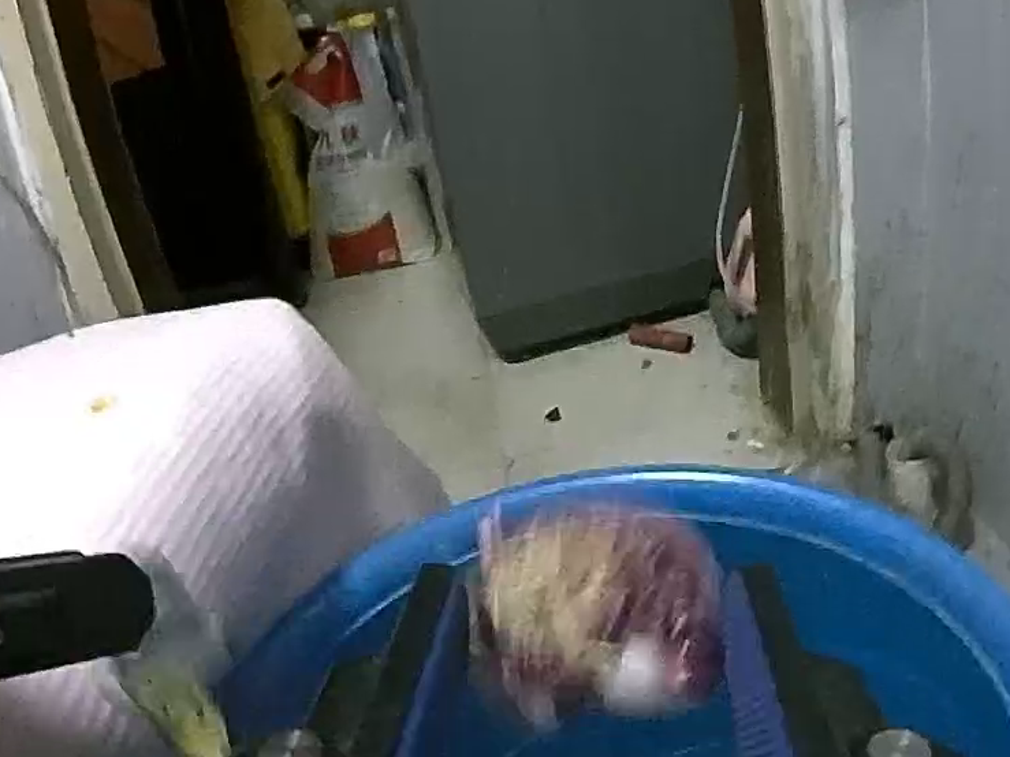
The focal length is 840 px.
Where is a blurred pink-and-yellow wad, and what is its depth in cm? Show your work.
Location: (602, 622)
Edges: (594, 501), (599, 709)
Size in the image = √((599 - 594)² + (709 - 501)²) = 208 px
True size ≈ 3.1 cm
Depth = focal length · true size / size in the image = 840 · 3.1 / 208 = 12.5 cm
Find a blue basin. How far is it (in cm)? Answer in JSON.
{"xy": [943, 595], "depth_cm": 25.2}
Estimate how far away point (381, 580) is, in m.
0.296
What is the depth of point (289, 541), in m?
0.264
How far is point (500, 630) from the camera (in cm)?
11.8
